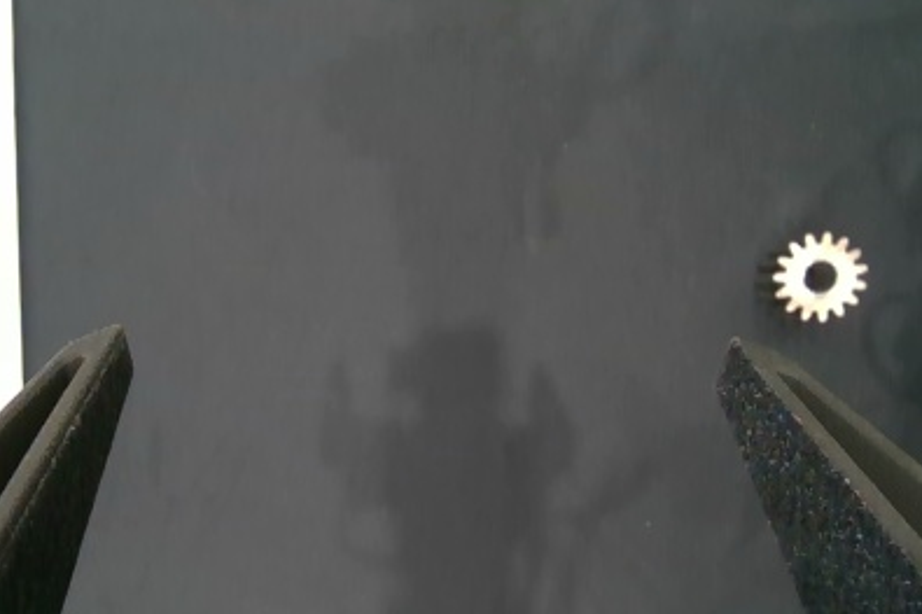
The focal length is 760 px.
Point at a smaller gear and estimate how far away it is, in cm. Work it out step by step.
Pixel: (820, 271)
Opposite edges: (799, 313), (842, 238)
Size in pixels = sqrt((842 - 799)^2 + (313 - 238)^2) = 86 px
Actual size: about 4.1 cm
Distance from the camera = focal length * actual size / size in pixels = 760 * 4.1 / 86 = 36.2 cm
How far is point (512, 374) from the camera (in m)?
0.409
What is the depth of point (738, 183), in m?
0.386
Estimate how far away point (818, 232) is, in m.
0.383
